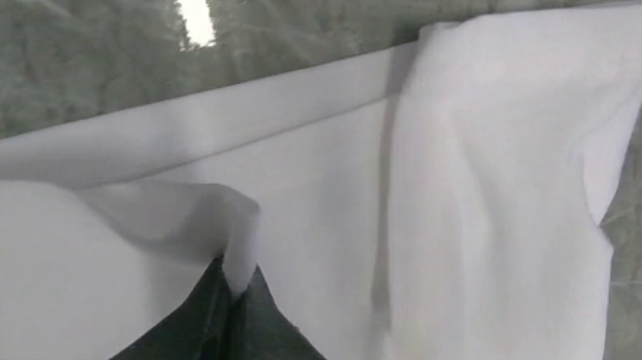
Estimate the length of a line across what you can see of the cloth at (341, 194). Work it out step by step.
Physical size ≈ 22.0 cm
Edge pixels: (12, 138), (606, 240)
Size in the image = √((606 - 12)² + (240 - 138)²) = 603 px
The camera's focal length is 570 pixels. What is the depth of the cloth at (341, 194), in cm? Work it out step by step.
Distance = focal length · physical size / size in the image = 570 · 22.0 / 603 = 20.8 cm
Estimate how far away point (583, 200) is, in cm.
21.1
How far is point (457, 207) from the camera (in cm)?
20.6
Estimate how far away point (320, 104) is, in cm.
19.0
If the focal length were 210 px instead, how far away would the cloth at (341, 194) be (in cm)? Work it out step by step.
Distance = focal length · physical size / size in the image = 210 · 22.0 / 603 = 7.7 cm
